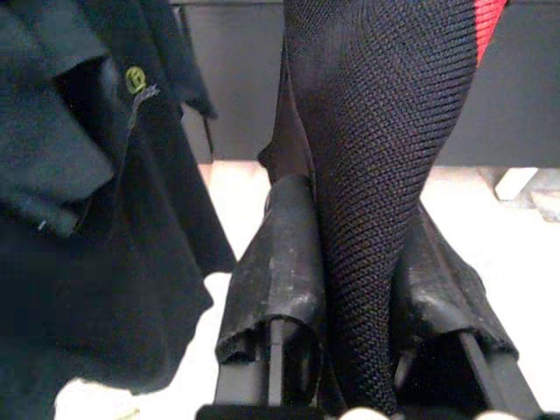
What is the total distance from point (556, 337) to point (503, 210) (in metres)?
0.333

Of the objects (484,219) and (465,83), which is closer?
(465,83)

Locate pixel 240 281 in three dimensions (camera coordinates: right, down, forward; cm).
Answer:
(-0.7, 1.2, 6.0)

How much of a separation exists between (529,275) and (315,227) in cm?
99.0

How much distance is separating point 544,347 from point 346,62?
0.932 m

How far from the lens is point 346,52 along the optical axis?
6.7 cm

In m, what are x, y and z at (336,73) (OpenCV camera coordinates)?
(0.011, -0.026, 0.068)

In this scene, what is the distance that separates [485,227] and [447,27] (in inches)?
39.62

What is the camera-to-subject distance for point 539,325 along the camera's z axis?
2.535 ft

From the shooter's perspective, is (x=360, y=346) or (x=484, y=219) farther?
(x=484, y=219)

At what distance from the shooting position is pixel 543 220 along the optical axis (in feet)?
3.056

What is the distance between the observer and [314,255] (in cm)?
6.1

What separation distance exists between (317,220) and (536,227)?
42.70 inches

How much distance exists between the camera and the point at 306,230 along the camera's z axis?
0.211 ft

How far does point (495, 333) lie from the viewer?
5.6 cm

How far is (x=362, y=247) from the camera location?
0.194 feet

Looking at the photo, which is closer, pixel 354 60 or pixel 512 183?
pixel 354 60

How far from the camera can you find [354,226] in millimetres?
60

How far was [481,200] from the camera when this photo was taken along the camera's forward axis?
0.969 m

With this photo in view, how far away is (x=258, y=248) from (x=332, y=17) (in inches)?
2.00

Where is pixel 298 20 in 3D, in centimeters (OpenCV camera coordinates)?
(0.5, -5.0, 9.2)
